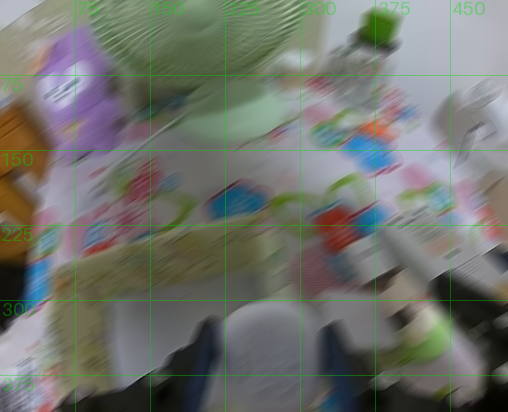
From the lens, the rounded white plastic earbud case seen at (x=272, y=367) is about 3.6 inches away.
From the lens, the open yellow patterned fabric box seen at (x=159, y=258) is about 8.2 inches away.
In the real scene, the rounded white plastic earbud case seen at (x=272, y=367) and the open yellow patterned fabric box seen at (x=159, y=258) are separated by 5.7 inches, point to point.
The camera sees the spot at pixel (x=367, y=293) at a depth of 9.3 inches.
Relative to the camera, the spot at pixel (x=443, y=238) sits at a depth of 5.1 inches.
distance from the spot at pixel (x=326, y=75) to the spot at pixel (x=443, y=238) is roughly 19.1 inches
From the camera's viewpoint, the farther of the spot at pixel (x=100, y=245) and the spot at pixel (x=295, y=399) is the spot at pixel (x=100, y=245).
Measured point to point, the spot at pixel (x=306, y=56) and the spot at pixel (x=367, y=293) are 15.5 inches apart.
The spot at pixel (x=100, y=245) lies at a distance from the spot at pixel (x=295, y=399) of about 12.2 inches.
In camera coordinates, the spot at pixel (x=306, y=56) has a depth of 16.4 inches.
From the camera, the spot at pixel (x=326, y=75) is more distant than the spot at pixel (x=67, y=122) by 7.1 inches.
